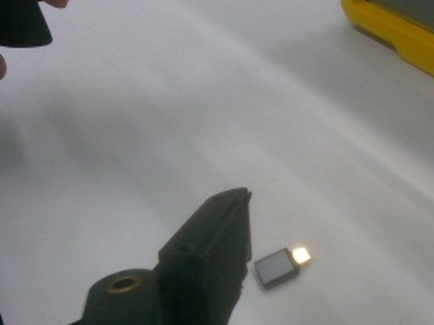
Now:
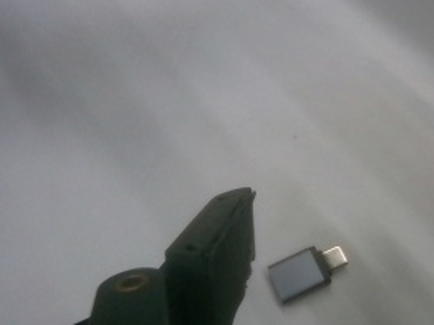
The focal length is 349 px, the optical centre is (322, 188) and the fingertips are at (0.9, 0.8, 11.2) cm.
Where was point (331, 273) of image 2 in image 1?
[299, 266]
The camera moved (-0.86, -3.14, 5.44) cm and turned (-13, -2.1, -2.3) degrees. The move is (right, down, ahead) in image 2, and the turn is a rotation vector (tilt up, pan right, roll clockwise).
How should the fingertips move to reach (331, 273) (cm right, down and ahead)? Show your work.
Match in image 1: (299, 266)
Lens distortion: small
Without the rotation = (299, 266) rotated by (13, 2.1, 2.3) degrees = (311, 185)
Disparity in y = 185 − 273 = -88 px
Pixels from centre = 185 − 188 = -3 px
Depth = (focal length × move down − pixels from centre × move ahead) / disparity = (349 × (-3.14) − (-3) × 5.44) / (-88) = (-1095.86 − (-16.32)) / (-88) = -1079.54 / (-88) = 12.3 cm
Right of the camera = (x − centre x) × depth / focal length = (331 − 322) × 12.3 / 349 = 0.3 cm
Down from the camera = (y − centre y) × depth / focal length = (273 − 188) × 12.3 / 349 = 3.0 cm
From the fingertips = (right, down, depth) − fingertips = (0.3, 3.0, 12.3) − (0.9, 0.8, 11.2) = (-0.6, 2.2, 1.1) cm
Between the fingers? no
